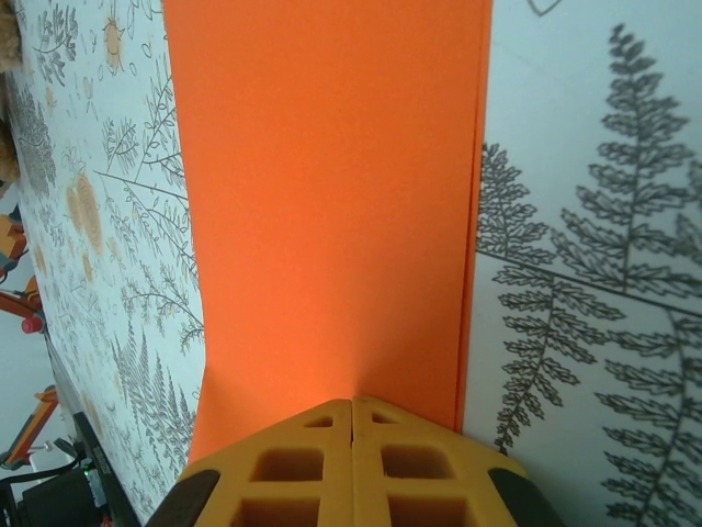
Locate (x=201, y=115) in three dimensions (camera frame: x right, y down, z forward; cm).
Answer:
(-4.1, -4.0, 11.7)

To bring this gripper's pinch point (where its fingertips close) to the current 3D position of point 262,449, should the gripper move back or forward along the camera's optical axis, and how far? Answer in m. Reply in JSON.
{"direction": "back", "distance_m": 0.023}

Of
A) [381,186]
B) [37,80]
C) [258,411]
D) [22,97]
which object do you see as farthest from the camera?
[22,97]

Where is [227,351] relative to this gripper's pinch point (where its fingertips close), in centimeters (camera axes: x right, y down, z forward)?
(-4.1, -0.5, 4.5)

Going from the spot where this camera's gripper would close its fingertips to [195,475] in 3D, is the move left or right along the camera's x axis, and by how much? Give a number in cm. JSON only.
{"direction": "left", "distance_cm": 2.3}

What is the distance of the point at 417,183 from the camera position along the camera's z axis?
0.07 meters

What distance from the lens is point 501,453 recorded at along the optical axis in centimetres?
6.8

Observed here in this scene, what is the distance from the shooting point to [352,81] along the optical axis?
74 mm

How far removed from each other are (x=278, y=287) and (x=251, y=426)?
2.22 inches

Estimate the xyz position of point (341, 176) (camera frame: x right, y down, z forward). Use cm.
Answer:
(-0.2, -1.6, 8.2)

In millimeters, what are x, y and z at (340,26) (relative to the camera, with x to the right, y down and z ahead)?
(-2, -40, 73)

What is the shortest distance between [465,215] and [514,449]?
0.04 m

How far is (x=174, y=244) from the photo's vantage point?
15.4 centimetres

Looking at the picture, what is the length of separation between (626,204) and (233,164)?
89mm

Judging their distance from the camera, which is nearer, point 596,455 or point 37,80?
point 596,455

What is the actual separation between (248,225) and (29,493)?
44.6 cm

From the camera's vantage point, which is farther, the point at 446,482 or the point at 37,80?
the point at 37,80

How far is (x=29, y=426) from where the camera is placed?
66.3cm

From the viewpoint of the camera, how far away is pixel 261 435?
7.4cm

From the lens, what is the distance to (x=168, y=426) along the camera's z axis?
0.22m

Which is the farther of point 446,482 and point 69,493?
point 69,493

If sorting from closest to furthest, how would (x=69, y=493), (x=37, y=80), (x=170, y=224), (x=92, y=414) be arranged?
(x=170, y=224)
(x=37, y=80)
(x=69, y=493)
(x=92, y=414)

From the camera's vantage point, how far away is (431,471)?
0.07 m

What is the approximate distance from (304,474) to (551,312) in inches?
1.91

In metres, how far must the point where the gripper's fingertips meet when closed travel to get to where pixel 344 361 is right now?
0.01

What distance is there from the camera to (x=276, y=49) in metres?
0.09

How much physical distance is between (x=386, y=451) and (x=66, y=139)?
263 millimetres
